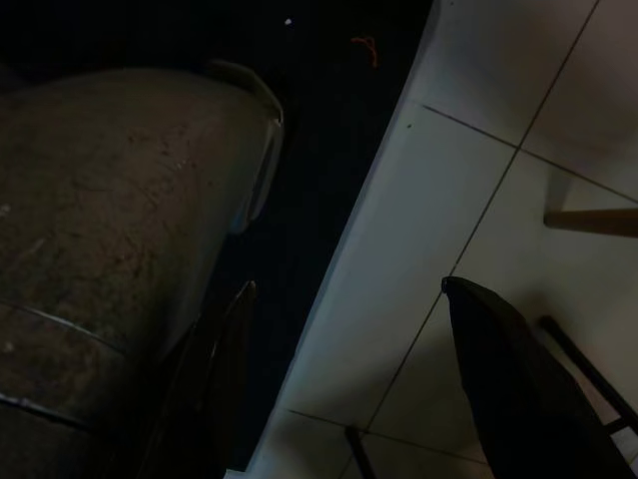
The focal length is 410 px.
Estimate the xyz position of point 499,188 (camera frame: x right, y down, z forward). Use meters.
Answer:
(0.309, -0.087, 0.694)

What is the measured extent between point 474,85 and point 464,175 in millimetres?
143

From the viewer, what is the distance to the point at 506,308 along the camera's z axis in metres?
0.092

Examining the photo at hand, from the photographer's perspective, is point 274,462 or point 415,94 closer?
point 415,94

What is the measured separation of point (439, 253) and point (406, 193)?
13.0cm

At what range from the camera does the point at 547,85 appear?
0.639 meters

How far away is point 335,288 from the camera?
2.413 feet

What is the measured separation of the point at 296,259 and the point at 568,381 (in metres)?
0.636

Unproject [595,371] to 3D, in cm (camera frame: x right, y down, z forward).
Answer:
(48.9, 23.3, 71.8)

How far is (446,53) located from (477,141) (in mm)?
149

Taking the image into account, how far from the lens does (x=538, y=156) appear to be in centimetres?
67.8

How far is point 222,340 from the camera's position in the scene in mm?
79

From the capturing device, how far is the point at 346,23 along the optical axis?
56.6 centimetres

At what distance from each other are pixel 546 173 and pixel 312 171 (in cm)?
40.0

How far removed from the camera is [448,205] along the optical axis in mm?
697

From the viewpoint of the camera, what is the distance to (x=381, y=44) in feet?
1.919

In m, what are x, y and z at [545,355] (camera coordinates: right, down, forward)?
(0.045, 0.023, 0.080)

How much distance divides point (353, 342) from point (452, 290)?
69.7cm

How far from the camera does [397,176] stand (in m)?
0.672
